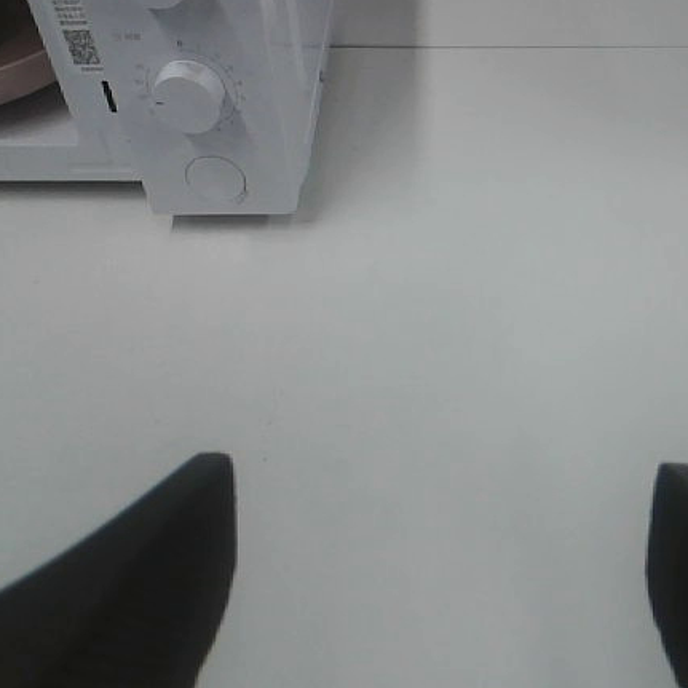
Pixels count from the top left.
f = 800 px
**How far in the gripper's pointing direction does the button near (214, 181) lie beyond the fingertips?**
39.0 centimetres.

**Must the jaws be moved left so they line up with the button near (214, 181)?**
Yes.

